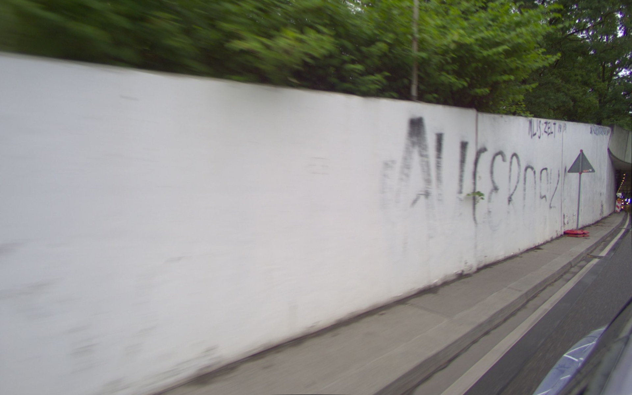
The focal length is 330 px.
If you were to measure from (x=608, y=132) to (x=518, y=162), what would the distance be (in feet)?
71.3

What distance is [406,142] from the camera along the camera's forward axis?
4314 mm

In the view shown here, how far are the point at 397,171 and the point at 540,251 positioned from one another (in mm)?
5963

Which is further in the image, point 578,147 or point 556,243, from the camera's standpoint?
point 578,147

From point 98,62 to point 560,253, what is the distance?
31.5ft

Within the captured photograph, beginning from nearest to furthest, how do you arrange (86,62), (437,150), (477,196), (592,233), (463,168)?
(86,62) < (437,150) < (463,168) < (477,196) < (592,233)

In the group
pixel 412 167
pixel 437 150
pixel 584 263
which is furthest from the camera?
pixel 584 263

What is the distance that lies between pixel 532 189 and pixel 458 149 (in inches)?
176

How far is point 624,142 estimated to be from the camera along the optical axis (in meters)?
30.1

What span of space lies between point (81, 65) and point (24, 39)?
29cm

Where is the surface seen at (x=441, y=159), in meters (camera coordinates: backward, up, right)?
(-4.96, 0.50, 1.97)

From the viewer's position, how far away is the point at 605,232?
1259 cm

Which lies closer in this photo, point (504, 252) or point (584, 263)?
point (504, 252)

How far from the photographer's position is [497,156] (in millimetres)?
6573

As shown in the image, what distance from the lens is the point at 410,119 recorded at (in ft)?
14.2

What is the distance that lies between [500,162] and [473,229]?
1.82 metres

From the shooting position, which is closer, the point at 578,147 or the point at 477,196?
the point at 477,196

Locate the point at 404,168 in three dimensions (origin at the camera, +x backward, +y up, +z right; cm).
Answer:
(-430, 32, 123)

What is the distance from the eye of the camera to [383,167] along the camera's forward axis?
400 cm

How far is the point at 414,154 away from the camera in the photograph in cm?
447

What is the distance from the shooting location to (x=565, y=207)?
11499 millimetres

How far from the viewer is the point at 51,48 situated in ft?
6.35

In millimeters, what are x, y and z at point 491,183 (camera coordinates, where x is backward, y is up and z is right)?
(-6362, 191, 3503)
